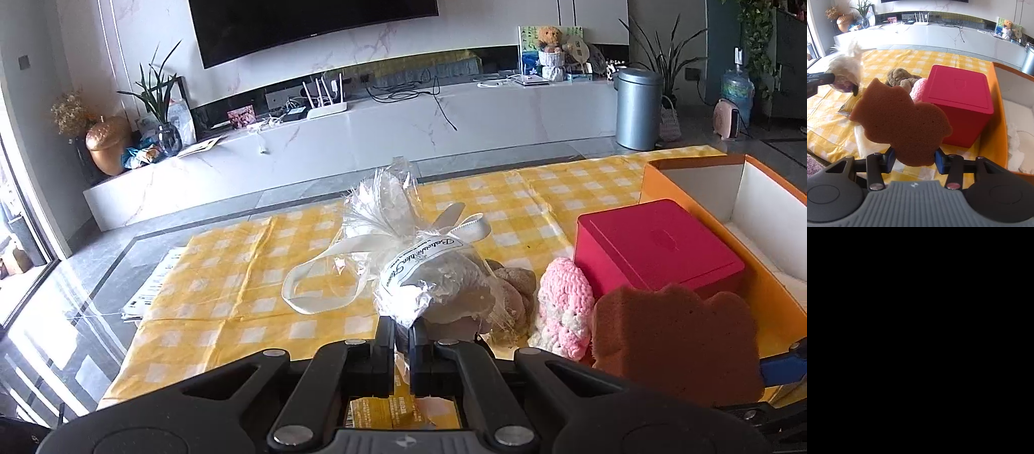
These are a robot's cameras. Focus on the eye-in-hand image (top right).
[request] Depth reading at the sponge at column 900, row 120?
(A) 0.12 m
(B) 0.17 m
[reply] A
[request] Distance from camera to point column 938, row 152: does it exceed 0.07 m?
(A) Yes
(B) No
[reply] A
[request] Give me the depth of point column 851, row 100.
(A) 0.68 m
(B) 0.31 m
(C) 1.49 m
(D) 0.14 m
[reply] B
[request] What's nearer the camera in this picture, the red box at column 959, row 102 or point column 918, row 17?
(A) the red box at column 959, row 102
(B) point column 918, row 17
[reply] A
[request] Which one is more distant from the lens: point column 925, row 10 or point column 871, row 158?
(A) point column 925, row 10
(B) point column 871, row 158
[reply] A
[request] Depth estimate for point column 1017, row 161, please.
(A) 0.21 m
(B) 0.47 m
(C) 0.31 m
[reply] A
[request] How far back from the lens is point column 991, row 23?
(A) 0.72 m
(B) 0.39 m
(C) 1.31 m
[reply] C
